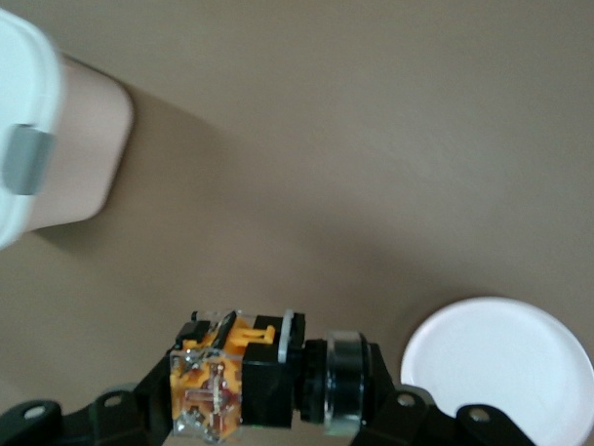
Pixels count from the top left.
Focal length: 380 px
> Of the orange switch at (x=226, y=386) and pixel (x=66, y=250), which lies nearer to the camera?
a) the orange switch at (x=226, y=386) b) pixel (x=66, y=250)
a)
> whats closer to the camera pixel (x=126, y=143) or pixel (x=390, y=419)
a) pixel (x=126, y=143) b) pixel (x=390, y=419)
b)
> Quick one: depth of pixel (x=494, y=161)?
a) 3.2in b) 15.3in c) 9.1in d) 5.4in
b)
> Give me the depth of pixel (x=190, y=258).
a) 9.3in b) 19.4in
b)
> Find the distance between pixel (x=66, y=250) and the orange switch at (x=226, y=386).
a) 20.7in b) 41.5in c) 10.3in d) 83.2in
a)
